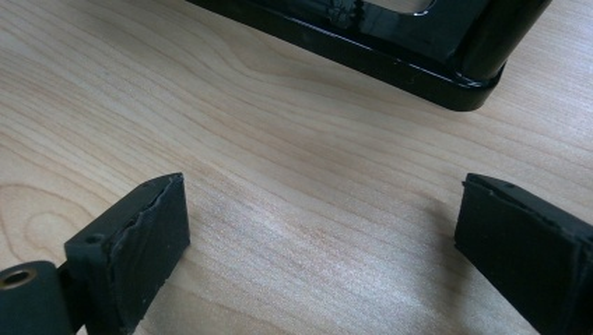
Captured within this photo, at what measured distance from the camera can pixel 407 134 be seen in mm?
117

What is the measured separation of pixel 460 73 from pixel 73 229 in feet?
0.484

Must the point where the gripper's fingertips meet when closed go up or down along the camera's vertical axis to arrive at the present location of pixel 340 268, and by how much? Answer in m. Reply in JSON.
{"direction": "down", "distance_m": 0.025}

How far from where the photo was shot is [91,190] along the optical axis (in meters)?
0.107

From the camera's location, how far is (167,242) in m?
0.075

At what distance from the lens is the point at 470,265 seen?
0.094 metres

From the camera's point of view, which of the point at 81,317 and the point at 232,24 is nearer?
the point at 81,317

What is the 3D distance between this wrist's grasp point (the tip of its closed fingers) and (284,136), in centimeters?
2.3

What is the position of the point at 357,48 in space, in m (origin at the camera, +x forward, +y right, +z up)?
(0.124, 0.025, 0.049)

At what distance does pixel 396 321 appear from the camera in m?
0.087

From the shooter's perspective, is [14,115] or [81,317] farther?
[14,115]

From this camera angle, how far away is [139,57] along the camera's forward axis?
0.449ft

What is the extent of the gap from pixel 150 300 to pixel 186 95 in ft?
0.278

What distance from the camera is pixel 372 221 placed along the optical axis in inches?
3.99

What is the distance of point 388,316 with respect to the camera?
8.8 cm

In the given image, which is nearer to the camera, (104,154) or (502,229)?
(502,229)

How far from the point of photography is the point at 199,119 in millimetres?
121

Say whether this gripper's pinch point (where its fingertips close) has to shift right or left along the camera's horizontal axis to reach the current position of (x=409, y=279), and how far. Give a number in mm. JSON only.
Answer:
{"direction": "right", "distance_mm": 26}

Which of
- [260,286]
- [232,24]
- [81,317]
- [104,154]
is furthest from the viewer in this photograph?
[232,24]

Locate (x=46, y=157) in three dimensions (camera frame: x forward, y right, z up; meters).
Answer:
(0.114, -0.094, 0.004)

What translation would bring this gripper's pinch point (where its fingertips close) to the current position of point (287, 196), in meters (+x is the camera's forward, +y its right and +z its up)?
(-0.007, -0.012, -0.004)

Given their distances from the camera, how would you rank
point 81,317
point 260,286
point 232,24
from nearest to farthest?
point 81,317 → point 260,286 → point 232,24

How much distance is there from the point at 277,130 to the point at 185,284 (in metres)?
0.062

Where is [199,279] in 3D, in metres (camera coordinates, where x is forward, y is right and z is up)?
(0.093, -0.030, -0.035)

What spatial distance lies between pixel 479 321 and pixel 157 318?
0.093m

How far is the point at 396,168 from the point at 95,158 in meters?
0.112

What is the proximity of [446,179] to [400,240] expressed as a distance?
0.030m
